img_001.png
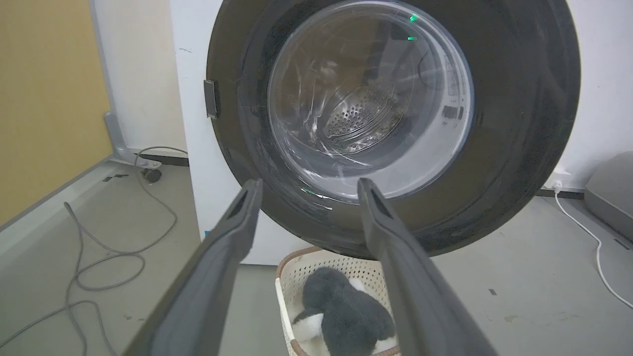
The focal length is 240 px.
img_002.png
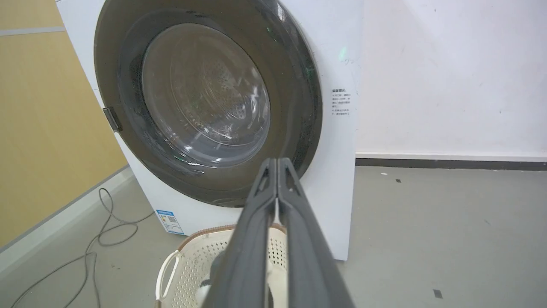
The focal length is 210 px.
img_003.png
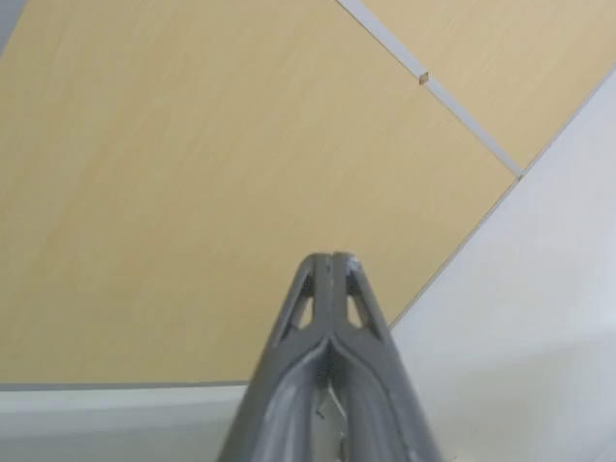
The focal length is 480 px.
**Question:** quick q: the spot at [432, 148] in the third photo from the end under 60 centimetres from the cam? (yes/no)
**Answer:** Yes.

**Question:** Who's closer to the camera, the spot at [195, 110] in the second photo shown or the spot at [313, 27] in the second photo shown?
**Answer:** The spot at [313, 27] in the second photo shown.

